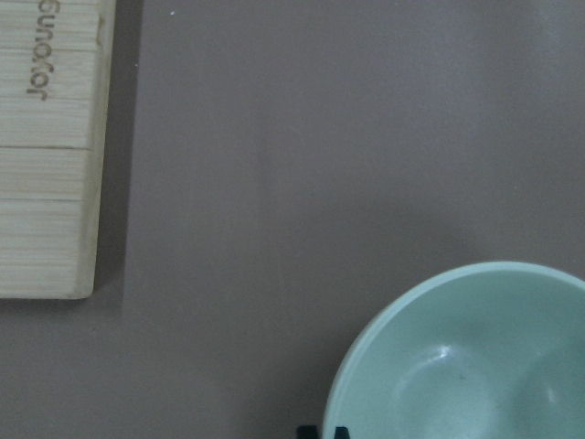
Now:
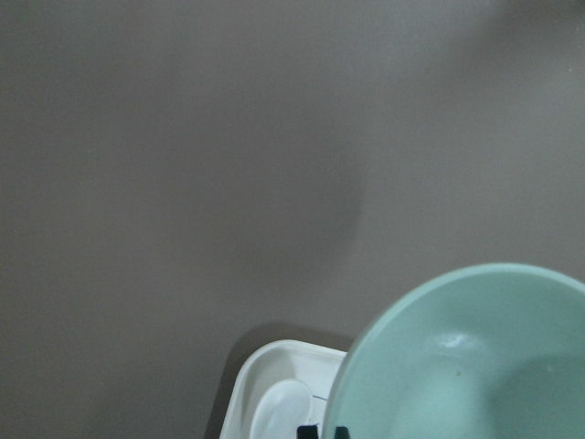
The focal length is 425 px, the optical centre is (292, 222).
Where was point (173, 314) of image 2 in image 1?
out of view
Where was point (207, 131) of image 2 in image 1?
out of view
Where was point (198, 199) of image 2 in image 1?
out of view
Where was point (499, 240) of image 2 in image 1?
out of view
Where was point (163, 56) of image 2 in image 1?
out of view
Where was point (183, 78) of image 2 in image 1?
out of view
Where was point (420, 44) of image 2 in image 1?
out of view
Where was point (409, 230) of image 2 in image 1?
out of view
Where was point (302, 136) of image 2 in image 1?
out of view
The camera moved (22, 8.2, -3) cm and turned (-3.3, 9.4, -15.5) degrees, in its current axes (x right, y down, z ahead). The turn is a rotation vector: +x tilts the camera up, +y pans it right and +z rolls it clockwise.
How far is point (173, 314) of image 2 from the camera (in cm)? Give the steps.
Match in image 1: out of view, so can't triangulate
Estimated depth ≈ 27.2 cm
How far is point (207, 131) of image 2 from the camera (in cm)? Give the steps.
Match in image 1: out of view, so can't triangulate
Estimated depth ≈ 27.9 cm
